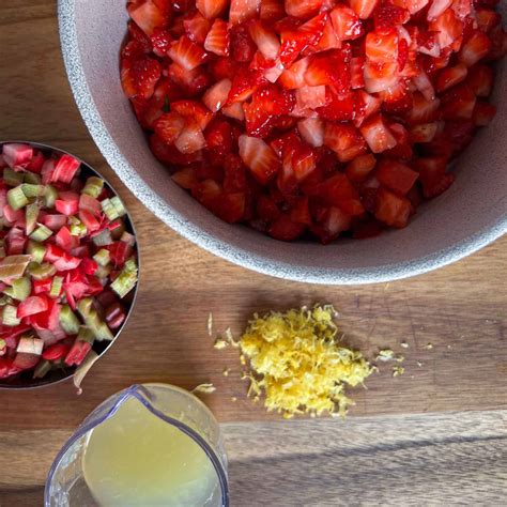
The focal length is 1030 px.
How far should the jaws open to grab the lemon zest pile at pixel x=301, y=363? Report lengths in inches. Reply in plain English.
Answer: The real-world width of the lemon zest pile at pixel x=301, y=363 is close to 2.1 in.
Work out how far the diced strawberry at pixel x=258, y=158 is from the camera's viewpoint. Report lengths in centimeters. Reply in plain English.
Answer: Measured from the camera, the diced strawberry at pixel x=258, y=158 is 39.4 cm away.
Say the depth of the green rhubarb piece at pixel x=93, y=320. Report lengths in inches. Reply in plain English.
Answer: From the lens, the green rhubarb piece at pixel x=93, y=320 is about 16.8 in away.
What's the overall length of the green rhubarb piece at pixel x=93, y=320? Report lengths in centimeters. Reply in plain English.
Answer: The overall length of the green rhubarb piece at pixel x=93, y=320 works out to 1.9 cm.
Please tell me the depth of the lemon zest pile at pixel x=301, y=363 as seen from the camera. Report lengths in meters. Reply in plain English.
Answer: The distance between the lens and the lemon zest pile at pixel x=301, y=363 is 0.437 m.
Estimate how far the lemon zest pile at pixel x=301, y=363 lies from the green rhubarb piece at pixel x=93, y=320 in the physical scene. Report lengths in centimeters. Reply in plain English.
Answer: The segment joining the green rhubarb piece at pixel x=93, y=320 and the lemon zest pile at pixel x=301, y=363 has a length of 8.9 cm.
